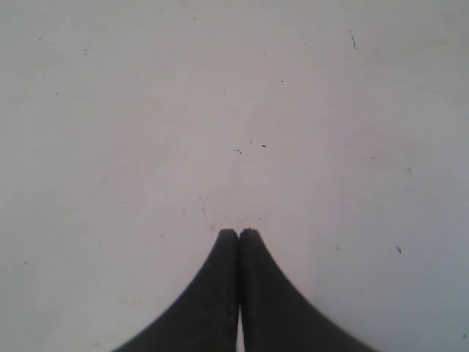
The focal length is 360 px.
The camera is 23 cm above the table.
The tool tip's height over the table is 12 cm.
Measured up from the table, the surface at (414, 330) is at 0 cm.
